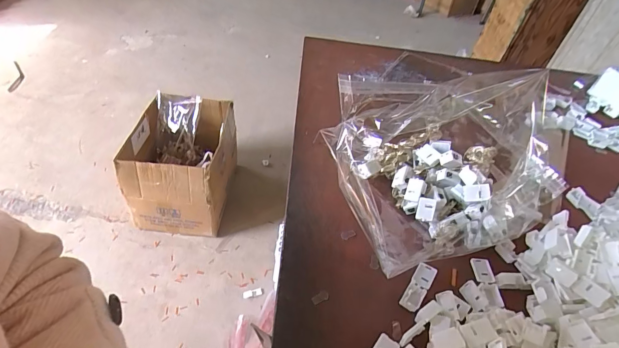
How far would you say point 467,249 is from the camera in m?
0.393

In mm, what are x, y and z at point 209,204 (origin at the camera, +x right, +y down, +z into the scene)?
(-307, 93, 1085)

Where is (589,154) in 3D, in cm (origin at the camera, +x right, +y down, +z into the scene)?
(46.7, -3.3, 59.2)

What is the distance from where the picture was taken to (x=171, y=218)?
1.136 meters

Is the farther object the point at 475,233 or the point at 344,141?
the point at 475,233

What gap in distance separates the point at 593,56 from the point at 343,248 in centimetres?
116.9

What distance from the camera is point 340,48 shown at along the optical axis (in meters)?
0.746

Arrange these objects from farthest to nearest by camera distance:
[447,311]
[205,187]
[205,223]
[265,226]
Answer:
[265,226] > [205,223] > [205,187] > [447,311]

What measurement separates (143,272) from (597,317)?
111.9 cm

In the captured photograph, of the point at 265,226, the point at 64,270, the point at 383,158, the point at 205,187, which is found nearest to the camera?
the point at 64,270

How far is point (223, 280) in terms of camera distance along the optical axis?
1.110 m

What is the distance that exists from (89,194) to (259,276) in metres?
0.737

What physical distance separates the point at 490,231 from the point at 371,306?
0.514 ft

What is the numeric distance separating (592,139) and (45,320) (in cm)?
77.9

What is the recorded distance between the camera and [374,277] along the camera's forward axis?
37.9cm

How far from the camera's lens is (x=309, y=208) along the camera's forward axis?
1.417 feet

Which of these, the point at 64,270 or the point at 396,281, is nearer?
the point at 64,270

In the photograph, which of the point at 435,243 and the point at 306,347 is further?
the point at 435,243

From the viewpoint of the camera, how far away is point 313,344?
0.325 m

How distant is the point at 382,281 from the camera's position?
0.377 metres

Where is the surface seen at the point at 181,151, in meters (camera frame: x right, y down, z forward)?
(-0.455, -0.079, 1.260)

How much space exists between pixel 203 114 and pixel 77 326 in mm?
1116

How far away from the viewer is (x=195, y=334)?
1.034 m
